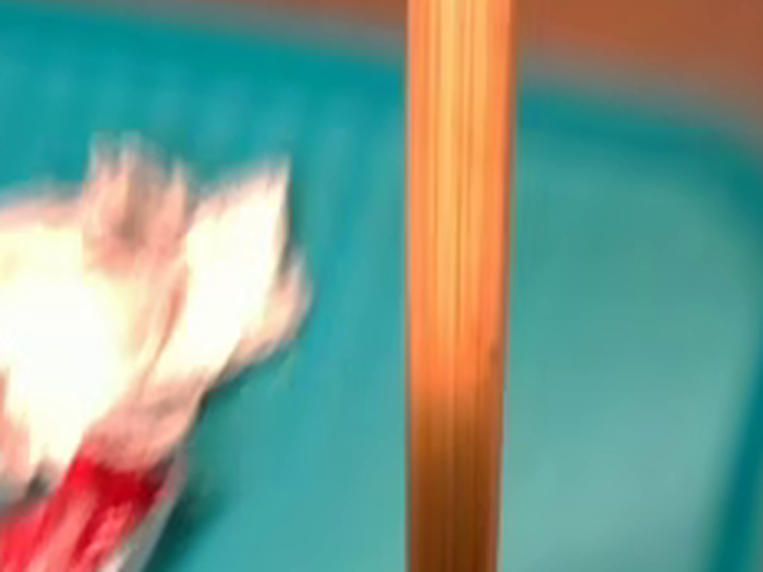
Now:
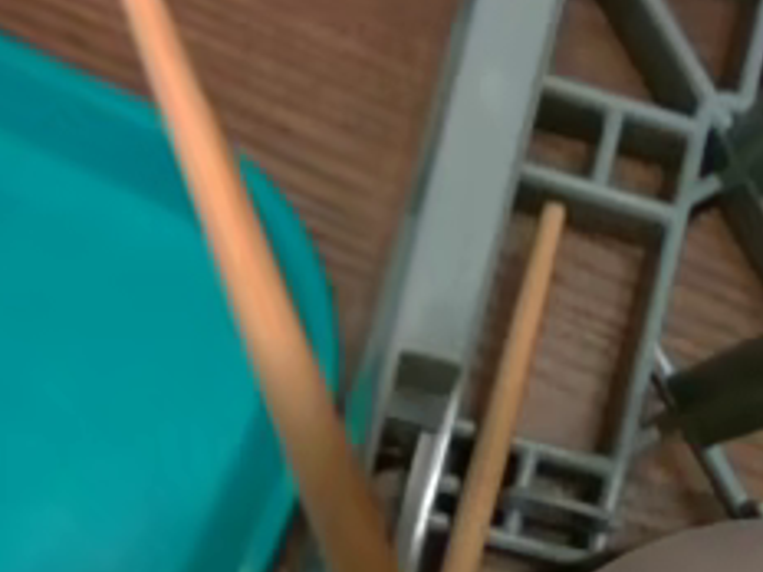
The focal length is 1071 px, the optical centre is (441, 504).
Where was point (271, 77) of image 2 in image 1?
[729, 63]
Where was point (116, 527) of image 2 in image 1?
[683, 409]
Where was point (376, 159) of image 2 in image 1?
out of view
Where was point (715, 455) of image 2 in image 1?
out of view
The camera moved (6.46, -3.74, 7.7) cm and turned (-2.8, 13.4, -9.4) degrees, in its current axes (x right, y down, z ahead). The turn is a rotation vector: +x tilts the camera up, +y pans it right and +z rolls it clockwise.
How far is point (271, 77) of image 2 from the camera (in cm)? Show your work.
Match in image 1: (729, 63)
Lens distortion: small
Corrected for the turn = (729, 63) rotated by (2.8, -13.4, 9.4) degrees = (546, 53)
Parallax in x = 546 − 271 = 275 px
Pixels from centre = 546 − 441 = 105 px
Depth = (focal length × move right − pixels from centre × move ahead) / parallax = (1071 × 6.46 − 105 × 7.7) / 275 = (6918.66 − 808.5) / 275 = 6110.16 / 275 = 22.2 cm
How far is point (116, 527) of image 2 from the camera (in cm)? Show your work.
Match in image 1: (683, 409)
Lens distortion: small
Corrected for the turn = (683, 409) rotated by (2.8, -13.4, 9.4) degrees = (446, 379)
Parallax in x = 446 − 116 = 330 px
Pixels from centre = 446 − 441 = 5 px
Depth = (focal length × move right − pixels from centre × move ahead) / parallax = (1071 × 6.46 − 5 × 7.7) / 330 = (6918.66 − 38.5) / 330 = 6880.16 / 330 = 20.8 cm
